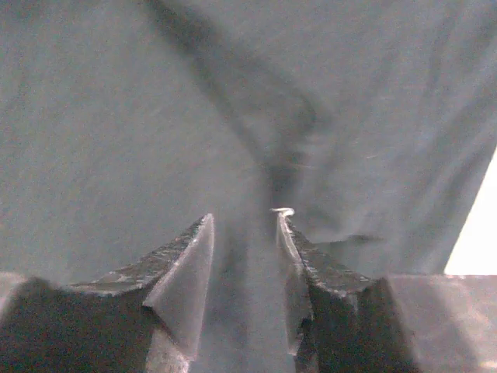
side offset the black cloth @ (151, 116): 5.6 cm to the left
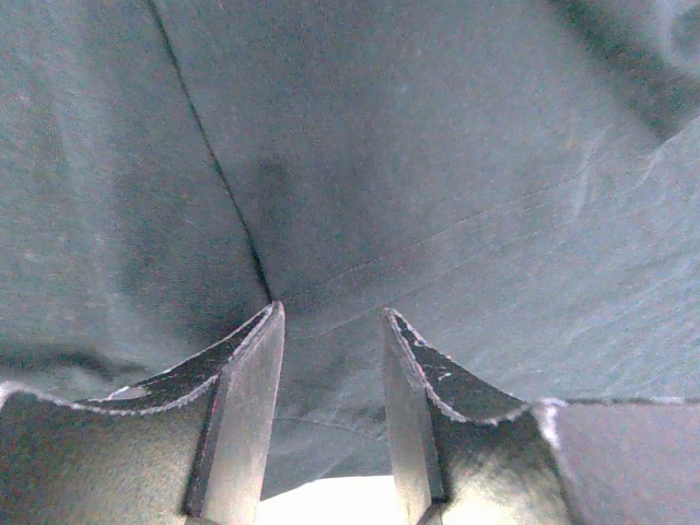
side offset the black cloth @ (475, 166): 5.6 cm to the right
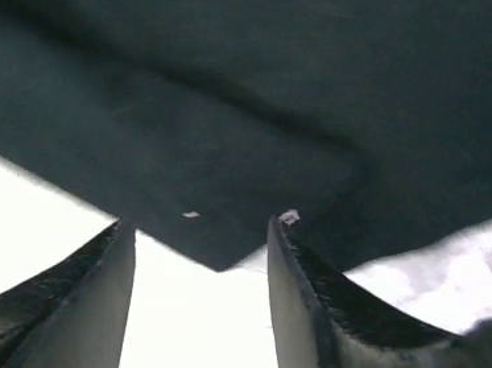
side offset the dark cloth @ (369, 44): 5.4 cm to the right
